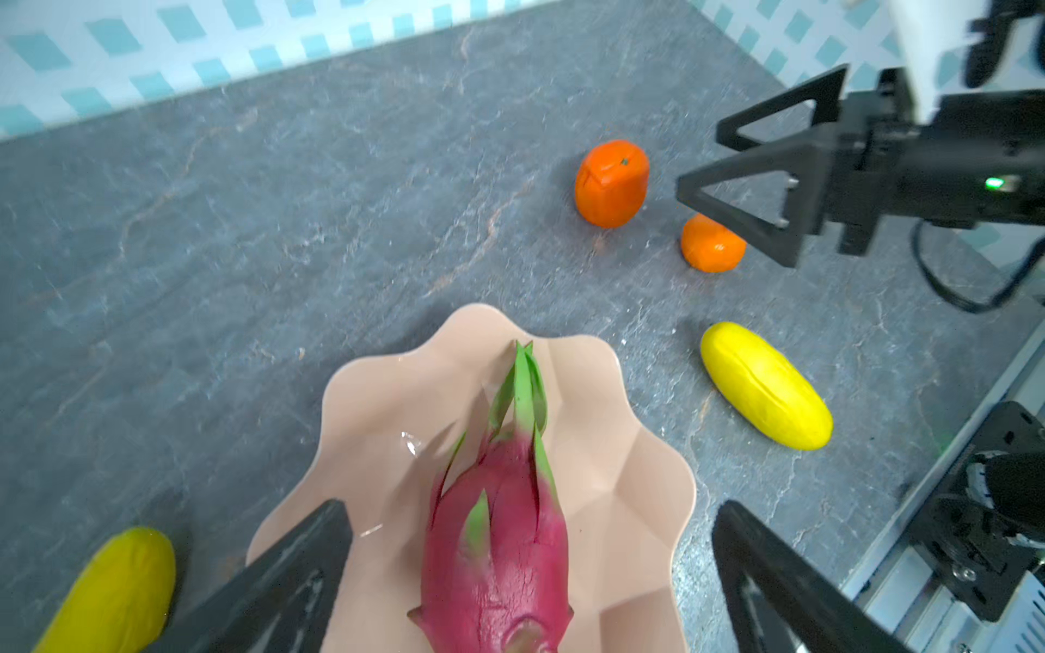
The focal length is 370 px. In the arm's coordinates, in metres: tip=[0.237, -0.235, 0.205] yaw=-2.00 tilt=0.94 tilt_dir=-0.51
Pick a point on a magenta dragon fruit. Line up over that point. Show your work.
Magenta dragon fruit: at (504, 543)
Spot straight below the gripper: (501, 519)
Error right in the image ≈ 0.001 m
Error up in the image ≈ -0.010 m
Image right, in the arm's axes = (cos(yaw), sin(yaw)) = (cos(-2.00), sin(-2.00)) = (-0.416, -0.909)
Image up, in the arm's axes = (-sin(yaw), cos(yaw)) = (0.909, -0.416)
Move = error right × image right + error up × image up = 0.001 × (-0.416, -0.909) + (-0.010) × (0.909, -0.416) = (-0.010, 0.003) m
Goal = tip + move = (0.237, -0.235) + (-0.010, 0.003) = (0.227, -0.232) m
Distance to move = √((-0.010)² + 0.003²) = 0.010 m
Lined up before moving (within 0.02 m)? 0.010 < 0.02, so yes
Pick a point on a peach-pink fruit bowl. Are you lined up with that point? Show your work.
Peach-pink fruit bowl: at (622, 452)
Spot straight below the gripper: (501, 519)
Error right in the image ≈ 0.089 m
Error up in the image ≈ 0.039 m
Image right, in the arm's axes = (cos(yaw), sin(yaw)) = (cos(-2.00), sin(-2.00)) = (-0.416, -0.909)
Image up, in the arm's axes = (-sin(yaw), cos(yaw)) = (0.909, -0.416)
Move = error right × image right + error up × image up = 0.089 × (-0.416, -0.909) + 0.039 × (0.909, -0.416) = (-0.002, -0.097) m
Goal = tip + move = (0.237, -0.235) + (-0.002, -0.097) = (0.235, -0.332) m
Distance to move = √((-0.002)² + (-0.097)²) = 0.097 m
Lined up (within 0.02 m)? 0.097 ≥ 0.02, so no
